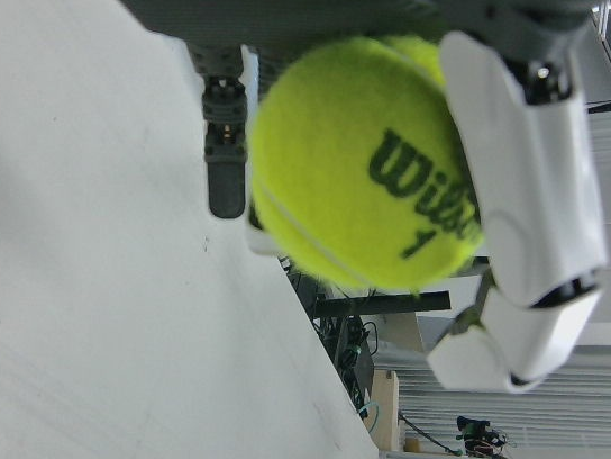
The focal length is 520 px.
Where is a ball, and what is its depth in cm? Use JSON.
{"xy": [362, 191], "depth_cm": 9.6}
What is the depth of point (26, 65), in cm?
36.4
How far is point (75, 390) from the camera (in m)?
0.393
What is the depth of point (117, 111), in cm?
45.4
